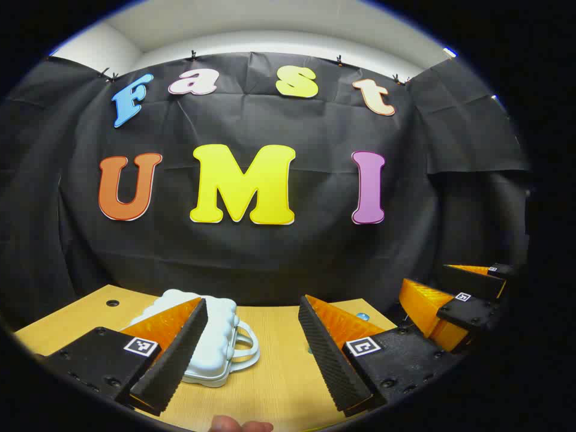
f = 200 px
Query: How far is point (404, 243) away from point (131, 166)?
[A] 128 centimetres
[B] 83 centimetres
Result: A
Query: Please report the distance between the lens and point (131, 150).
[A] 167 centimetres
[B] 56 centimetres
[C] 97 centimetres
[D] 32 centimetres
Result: B
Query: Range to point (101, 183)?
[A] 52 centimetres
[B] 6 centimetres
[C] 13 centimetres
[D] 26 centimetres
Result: A
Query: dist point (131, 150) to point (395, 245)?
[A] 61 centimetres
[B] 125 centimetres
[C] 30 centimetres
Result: B
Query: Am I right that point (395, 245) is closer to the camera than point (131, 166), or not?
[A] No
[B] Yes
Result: A
